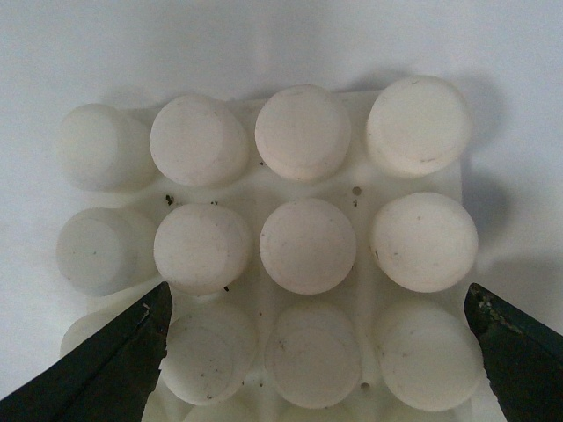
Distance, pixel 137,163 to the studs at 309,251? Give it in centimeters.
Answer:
Best guess: 5.7 cm.
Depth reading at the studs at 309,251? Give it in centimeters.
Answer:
It's 9.1 cm away.
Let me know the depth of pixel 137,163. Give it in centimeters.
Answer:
Pixel 137,163 sits about 10.4 cm away.
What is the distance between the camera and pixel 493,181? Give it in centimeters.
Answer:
Pixel 493,181 sits about 10.6 cm away.
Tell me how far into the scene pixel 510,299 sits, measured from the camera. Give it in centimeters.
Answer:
It's about 10.4 cm away.
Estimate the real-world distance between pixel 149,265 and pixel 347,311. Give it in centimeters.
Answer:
It comes to 6.2 cm.
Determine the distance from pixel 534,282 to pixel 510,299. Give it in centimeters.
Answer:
They're about 0.8 cm apart.
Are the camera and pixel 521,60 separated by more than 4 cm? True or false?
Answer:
true
